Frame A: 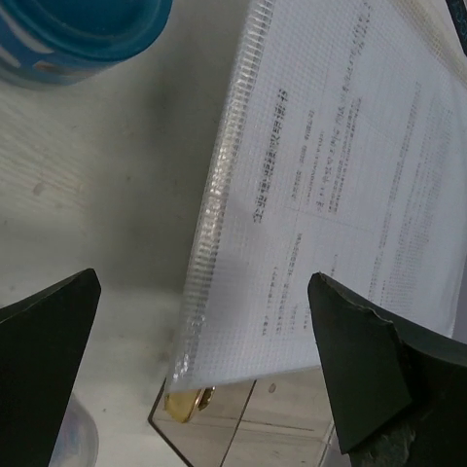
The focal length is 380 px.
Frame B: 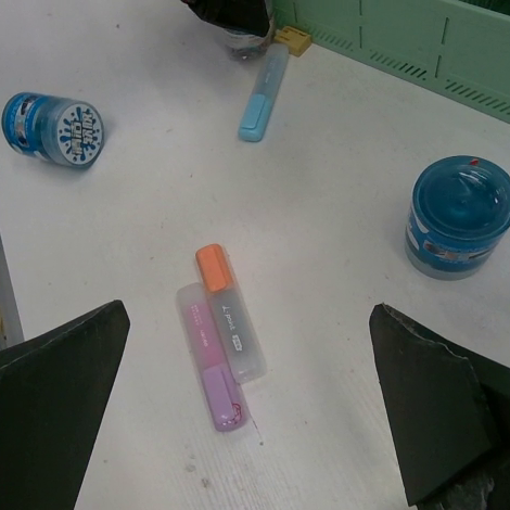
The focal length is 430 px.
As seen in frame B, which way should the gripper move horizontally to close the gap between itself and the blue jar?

right

